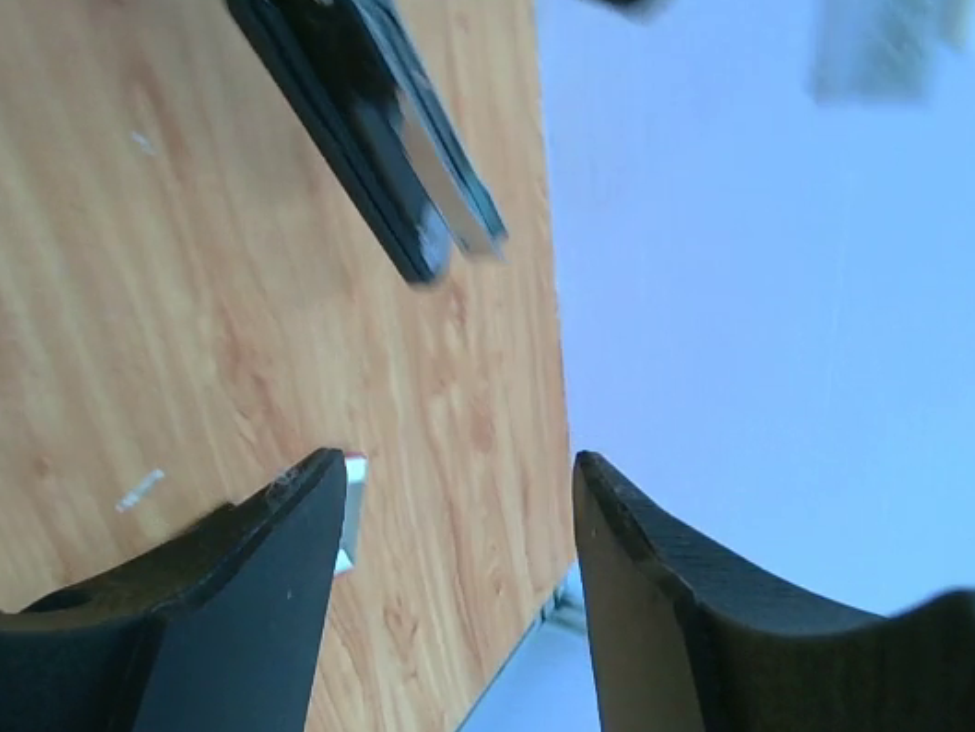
Operator: Give the distance from the end effector fingertips to the black stapler at (312,4). Roughly is fine.
Robot: The gap from the gripper tips to the black stapler at (312,4) is around 13cm.
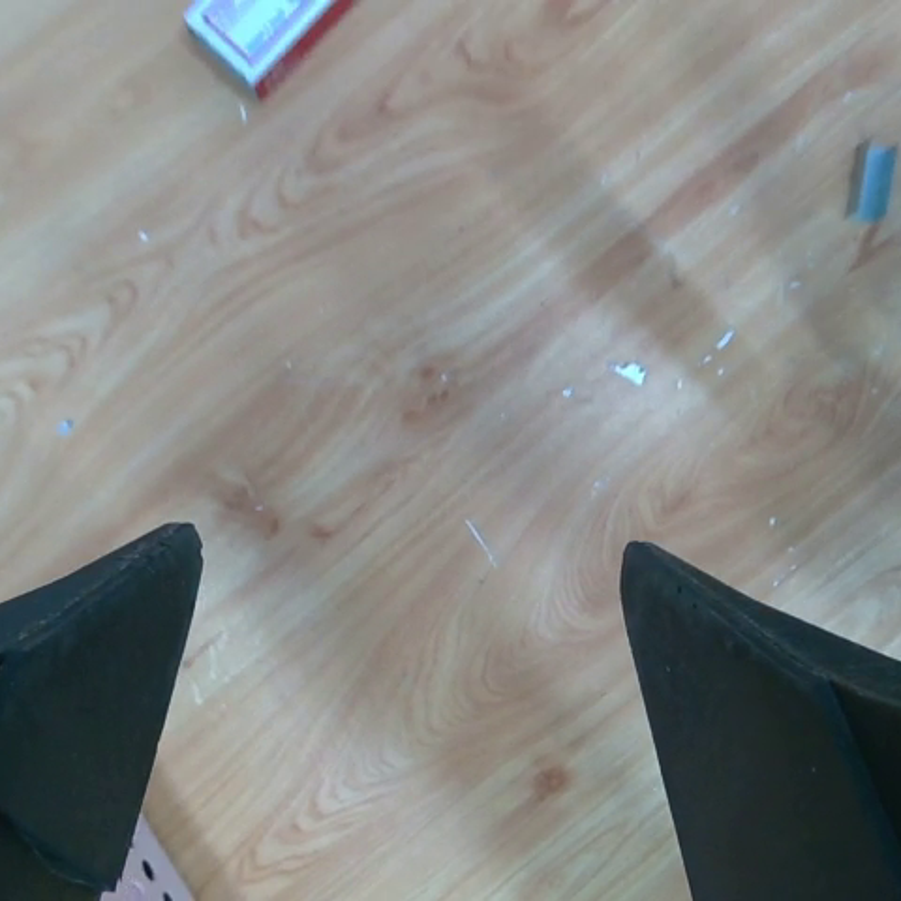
Operator: Give the distance from the end effector fingertips to the red-and-white box at (261,38). Roughly is fine.
Robot: The gap from the gripper tips to the red-and-white box at (261,38) is around 23cm.
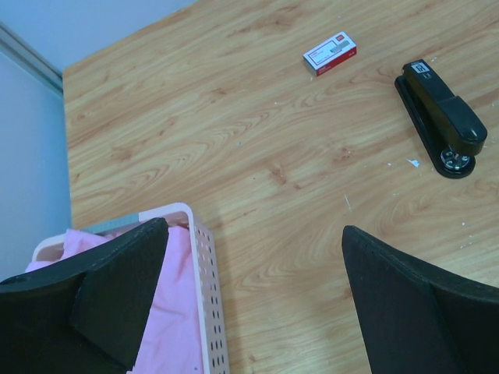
Operator: Give the distance from the end effector fingertips to the white label at (419,68). Roughly is fine.
Robot: The gap from the gripper tips to the white label at (419,68) is around 34cm.
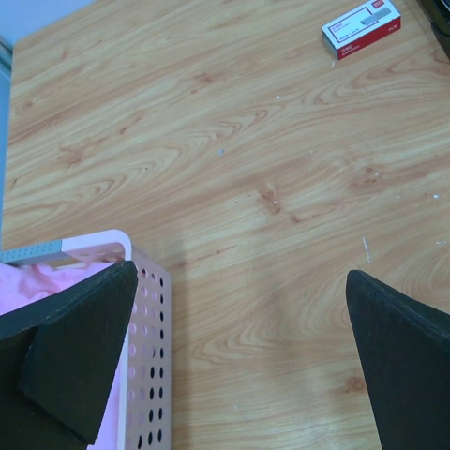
Operator: Give the distance from the end effector fingertips to the red-and-white box at (376,19). Roughly is fine.
Robot: The gap from the gripper tips to the red-and-white box at (376,19) is around 34cm.
